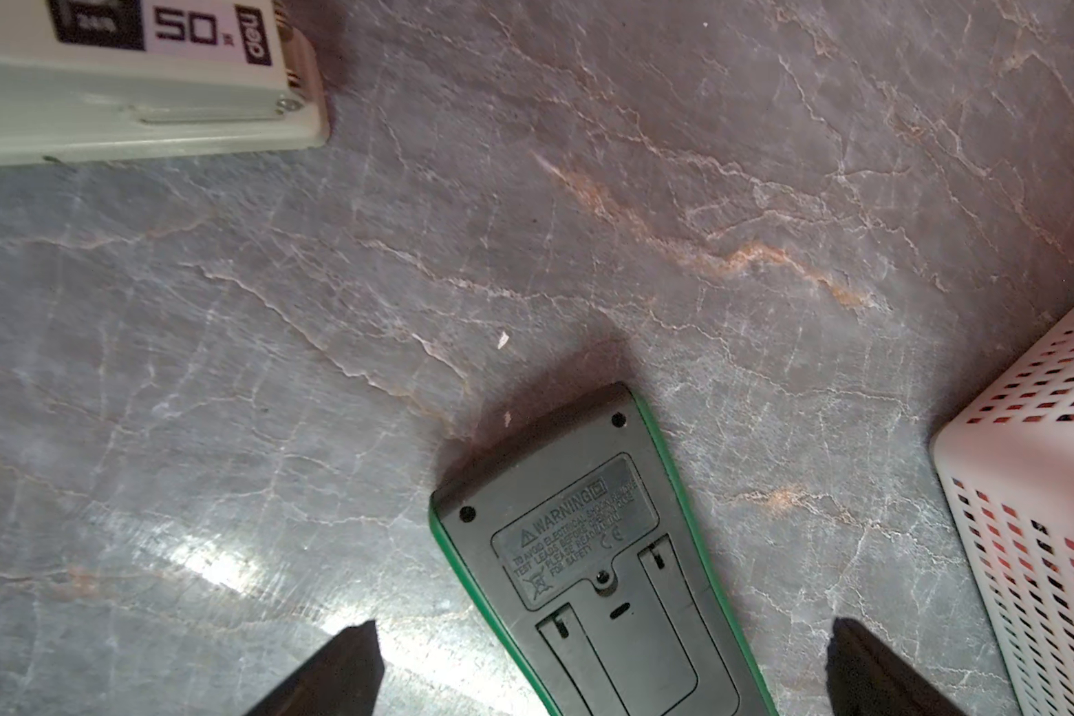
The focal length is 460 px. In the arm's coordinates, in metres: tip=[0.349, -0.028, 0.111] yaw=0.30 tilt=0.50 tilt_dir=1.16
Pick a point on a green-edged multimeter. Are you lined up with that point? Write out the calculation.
Green-edged multimeter: at (565, 527)
Spot straight below the gripper: (533, 518)
Error right in the picture ≈ 0.011 m
Error up in the picture ≈ -0.005 m
Picture right, in the arm's axes = (cos(yaw), sin(yaw)) = (cos(0.30), sin(0.30)) = (0.955, 0.296)
Picture up, in the arm's axes = (-sin(yaw), cos(yaw)) = (-0.296, 0.955)
Move = error right × picture right + error up × picture up = 0.011 × (0.955, 0.296) + (-0.005) × (-0.296, 0.955) = (0.012, -0.002) m
Goal = tip + move = (0.349, -0.028) + (0.012, -0.002) = (0.361, -0.030) m
Length of the move = √(0.012² + (-0.002)²) = 0.012 m
Lined up (within 0.02 m)? 0.012 < 0.02, so yes
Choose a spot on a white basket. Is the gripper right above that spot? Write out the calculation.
White basket: at (1061, 458)
Spot straight below the gripper: (533, 518)
Error right in the picture ≈ 0.208 m
Error up in the picture ≈ 0.010 m
Picture right, in the arm's axes = (cos(yaw), sin(yaw)) = (cos(0.30), sin(0.30)) = (0.955, 0.296)
Picture up, in the arm's axes = (-sin(yaw), cos(yaw)) = (-0.296, 0.955)
Move = error right × picture right + error up × picture up = 0.208 × (0.955, 0.296) + 0.010 × (-0.296, 0.955) = (0.196, 0.071) m
Goal = tip + move = (0.349, -0.028) + (0.196, 0.071) = (0.545, 0.043) m
Length of the move = √(0.196² + 0.071²) = 0.208 m
Lined up (within 0.02 m)? 0.208 ≥ 0.02, so no
